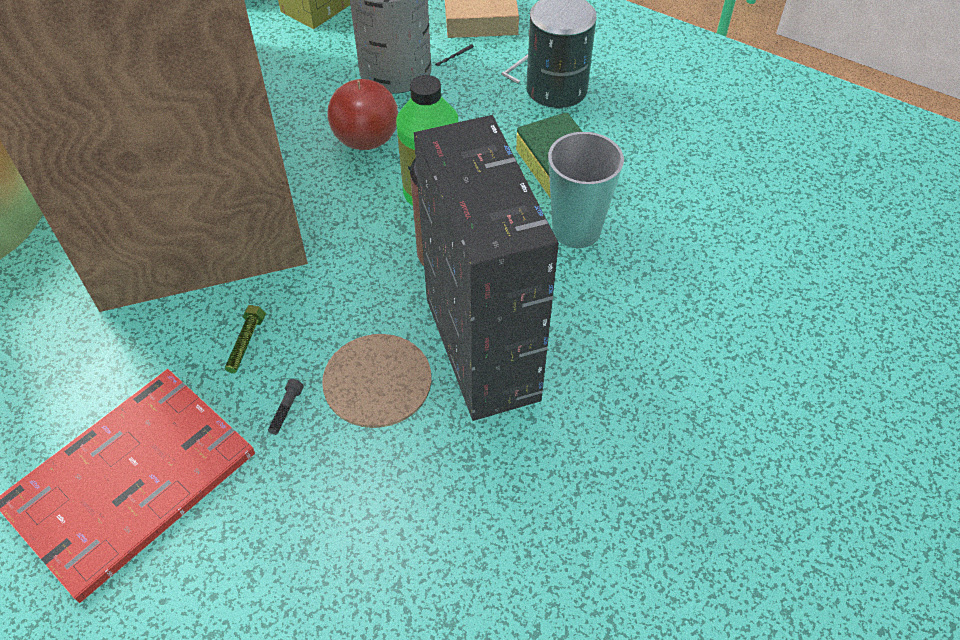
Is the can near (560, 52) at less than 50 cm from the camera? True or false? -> false
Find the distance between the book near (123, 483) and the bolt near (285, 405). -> 14.8 cm
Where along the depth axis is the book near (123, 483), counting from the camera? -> 74.5 cm
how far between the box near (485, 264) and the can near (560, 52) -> 44.7 cm
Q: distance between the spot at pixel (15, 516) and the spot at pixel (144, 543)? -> 11.1 cm
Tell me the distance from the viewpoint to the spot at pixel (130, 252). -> 81.9 cm
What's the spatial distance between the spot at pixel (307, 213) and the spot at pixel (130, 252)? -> 19.6 cm
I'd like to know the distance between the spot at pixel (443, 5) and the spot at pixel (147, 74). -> 57.8 cm
